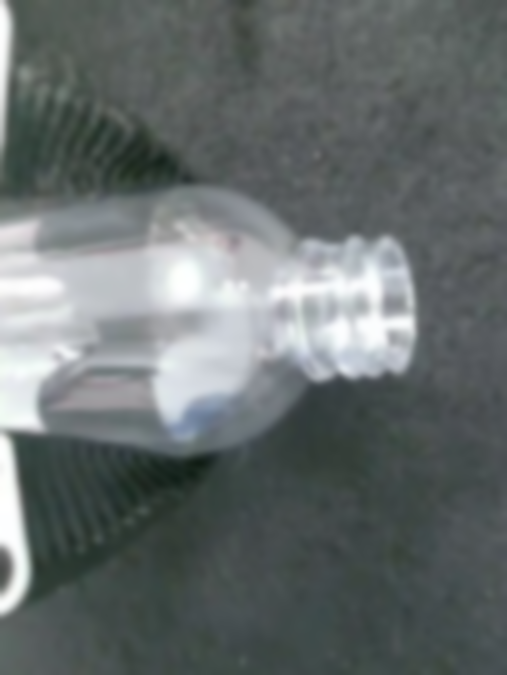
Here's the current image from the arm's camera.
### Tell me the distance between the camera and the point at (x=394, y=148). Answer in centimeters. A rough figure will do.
12 centimeters

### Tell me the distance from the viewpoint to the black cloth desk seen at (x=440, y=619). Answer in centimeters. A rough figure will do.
12 centimeters

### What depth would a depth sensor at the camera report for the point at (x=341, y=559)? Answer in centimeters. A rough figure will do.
13 centimeters

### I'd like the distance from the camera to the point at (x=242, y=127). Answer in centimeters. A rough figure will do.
14 centimeters

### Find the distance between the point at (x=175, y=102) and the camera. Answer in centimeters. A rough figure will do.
15 centimeters

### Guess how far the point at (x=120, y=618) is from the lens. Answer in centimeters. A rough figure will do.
15 centimeters

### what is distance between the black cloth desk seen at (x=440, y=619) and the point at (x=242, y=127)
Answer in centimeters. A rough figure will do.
11 centimeters

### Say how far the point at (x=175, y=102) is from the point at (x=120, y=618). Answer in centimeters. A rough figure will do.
12 centimeters

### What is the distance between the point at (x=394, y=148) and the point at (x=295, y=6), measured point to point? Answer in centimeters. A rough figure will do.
4 centimeters

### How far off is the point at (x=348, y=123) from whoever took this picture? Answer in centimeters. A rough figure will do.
13 centimeters

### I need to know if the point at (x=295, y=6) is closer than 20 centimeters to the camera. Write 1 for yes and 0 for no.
1

